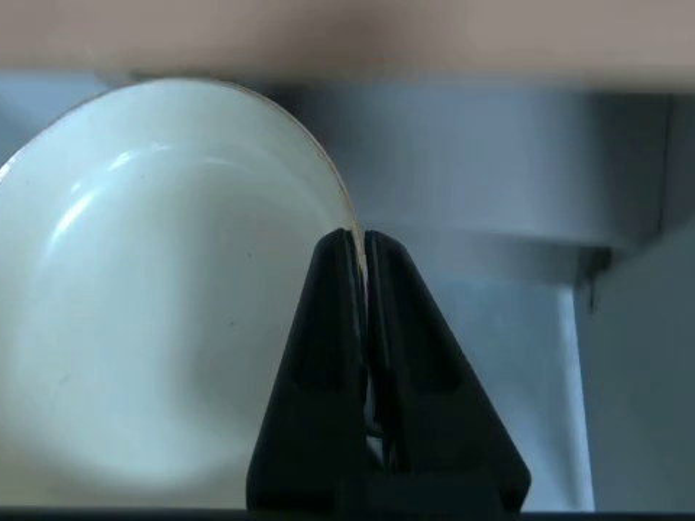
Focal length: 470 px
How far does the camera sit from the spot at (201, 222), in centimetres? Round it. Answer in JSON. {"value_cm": 16}
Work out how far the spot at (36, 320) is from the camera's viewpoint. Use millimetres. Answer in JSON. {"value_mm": 160}
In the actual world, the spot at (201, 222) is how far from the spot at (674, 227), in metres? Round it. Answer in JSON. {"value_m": 0.36}
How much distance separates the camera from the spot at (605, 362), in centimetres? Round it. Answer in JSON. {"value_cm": 52}
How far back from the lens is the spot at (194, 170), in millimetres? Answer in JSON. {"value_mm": 163}
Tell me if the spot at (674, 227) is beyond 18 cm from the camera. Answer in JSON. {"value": true}
